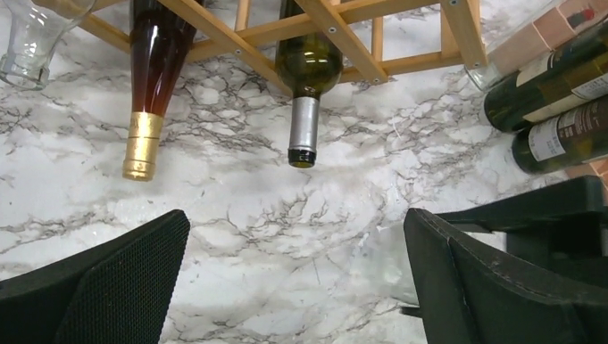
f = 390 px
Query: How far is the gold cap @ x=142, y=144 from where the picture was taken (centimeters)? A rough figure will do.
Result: Approximately 36 cm
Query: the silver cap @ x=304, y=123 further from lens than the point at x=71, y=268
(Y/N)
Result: Y
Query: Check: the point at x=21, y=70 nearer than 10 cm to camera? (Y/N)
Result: N
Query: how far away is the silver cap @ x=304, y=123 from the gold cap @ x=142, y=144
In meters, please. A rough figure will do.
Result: Approximately 0.16 m
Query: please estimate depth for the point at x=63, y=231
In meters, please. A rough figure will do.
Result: Approximately 0.39 m
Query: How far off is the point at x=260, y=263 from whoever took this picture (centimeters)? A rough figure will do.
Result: Approximately 43 cm
